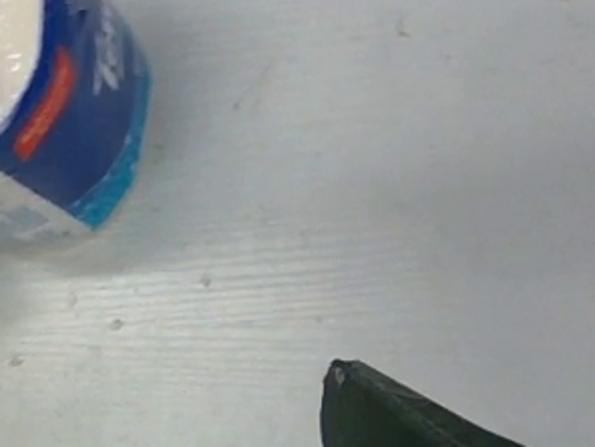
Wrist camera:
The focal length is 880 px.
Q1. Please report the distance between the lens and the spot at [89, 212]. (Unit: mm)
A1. 313mm

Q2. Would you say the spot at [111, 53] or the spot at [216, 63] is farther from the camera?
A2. the spot at [216, 63]

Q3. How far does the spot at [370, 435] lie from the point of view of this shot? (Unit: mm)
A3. 128mm

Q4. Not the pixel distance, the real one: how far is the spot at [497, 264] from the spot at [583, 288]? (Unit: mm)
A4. 27mm

